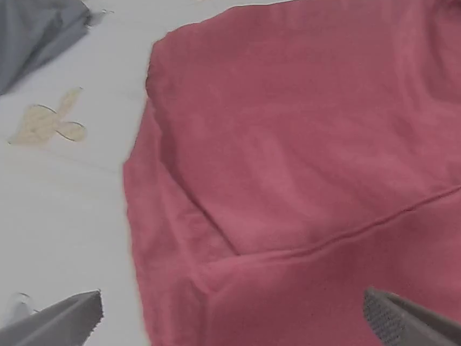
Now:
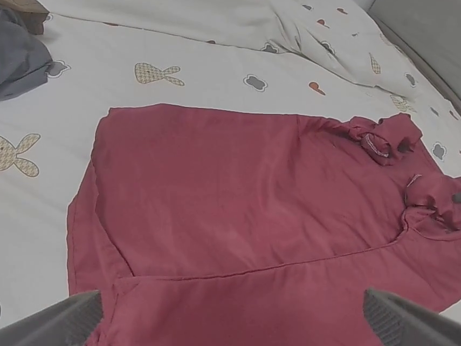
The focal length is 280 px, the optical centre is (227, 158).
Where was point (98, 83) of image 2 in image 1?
[149, 15]
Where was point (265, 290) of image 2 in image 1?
[457, 245]
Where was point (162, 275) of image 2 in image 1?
[284, 247]
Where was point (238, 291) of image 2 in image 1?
[417, 255]
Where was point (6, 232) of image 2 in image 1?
[52, 219]
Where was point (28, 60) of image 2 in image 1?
[60, 17]
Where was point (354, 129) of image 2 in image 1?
out of view
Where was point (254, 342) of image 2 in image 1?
hidden
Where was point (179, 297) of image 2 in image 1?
[319, 282]
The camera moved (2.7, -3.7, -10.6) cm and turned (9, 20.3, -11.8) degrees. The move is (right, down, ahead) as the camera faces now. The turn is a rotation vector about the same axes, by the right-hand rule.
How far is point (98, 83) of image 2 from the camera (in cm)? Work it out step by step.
Match in image 1: (149, 15)
Lens distortion: too large to triangulate
Depth ≈ 38.4 cm
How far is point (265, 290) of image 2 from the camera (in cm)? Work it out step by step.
Match in image 1: (457, 245)
Lens distortion: too large to triangulate
Depth ≈ 25.0 cm
